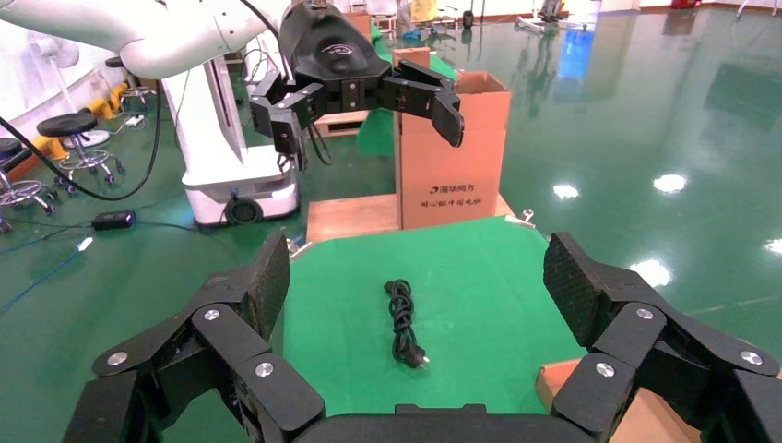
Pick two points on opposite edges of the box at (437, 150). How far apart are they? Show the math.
Physical span ≈ 44.0 cm
Opposite edges: (396, 152), (504, 147)
Span in the image = √((504 - 396)² + (152 - 147)²) = 108 px
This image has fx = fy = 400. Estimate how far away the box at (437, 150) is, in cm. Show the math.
Depth = focal length × physical span / span in the image = 400 × 44.0 / 108 = 163.0 cm
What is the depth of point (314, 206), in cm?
249.8
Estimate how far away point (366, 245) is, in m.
0.959
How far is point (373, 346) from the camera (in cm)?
70.4
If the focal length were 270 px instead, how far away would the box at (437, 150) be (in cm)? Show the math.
Depth = focal length × physical span / span in the image = 270 × 44.0 / 108 = 110.0 cm
